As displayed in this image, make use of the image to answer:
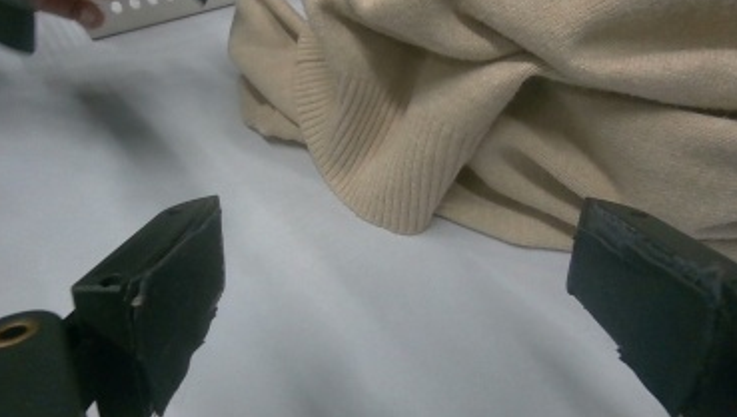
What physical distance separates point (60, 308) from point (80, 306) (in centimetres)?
14.9

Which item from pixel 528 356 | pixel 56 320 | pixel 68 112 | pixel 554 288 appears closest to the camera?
pixel 56 320

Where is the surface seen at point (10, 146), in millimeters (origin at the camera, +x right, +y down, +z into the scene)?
(-221, -38, 258)

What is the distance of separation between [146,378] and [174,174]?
0.631ft

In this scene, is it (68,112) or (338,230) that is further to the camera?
(68,112)

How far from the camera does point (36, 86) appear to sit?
12.16 inches

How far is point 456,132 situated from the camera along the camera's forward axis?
171mm

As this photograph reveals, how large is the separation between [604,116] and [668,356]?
111 mm

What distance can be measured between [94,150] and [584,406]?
0.278 metres

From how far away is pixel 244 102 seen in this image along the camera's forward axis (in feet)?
0.895

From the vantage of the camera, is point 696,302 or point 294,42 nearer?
point 696,302

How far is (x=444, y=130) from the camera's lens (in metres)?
0.173

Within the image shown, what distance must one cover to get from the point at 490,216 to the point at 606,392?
3.25 inches

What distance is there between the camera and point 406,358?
0.164 metres

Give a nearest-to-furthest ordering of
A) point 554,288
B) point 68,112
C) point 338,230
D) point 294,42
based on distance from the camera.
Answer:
point 554,288 < point 338,230 < point 294,42 < point 68,112

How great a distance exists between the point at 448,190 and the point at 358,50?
0.256 ft

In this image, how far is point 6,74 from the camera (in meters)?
0.323

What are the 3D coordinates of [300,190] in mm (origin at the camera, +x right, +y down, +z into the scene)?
(-36, -10, 228)

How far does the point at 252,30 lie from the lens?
0.250 meters

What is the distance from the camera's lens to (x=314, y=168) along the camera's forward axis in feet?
0.786

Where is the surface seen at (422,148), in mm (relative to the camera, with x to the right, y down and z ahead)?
(22, -25, 182)

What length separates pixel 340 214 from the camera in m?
0.216
